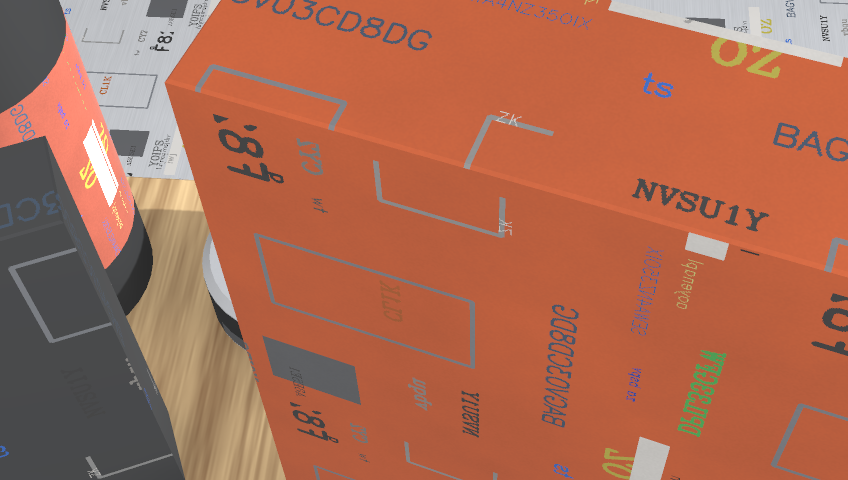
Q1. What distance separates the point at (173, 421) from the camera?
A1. About 54.8 cm.

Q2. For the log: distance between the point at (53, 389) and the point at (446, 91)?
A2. About 23.1 cm.

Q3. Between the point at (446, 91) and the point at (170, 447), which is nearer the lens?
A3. The point at (446, 91).

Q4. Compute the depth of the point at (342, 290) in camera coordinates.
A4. About 32.8 cm.

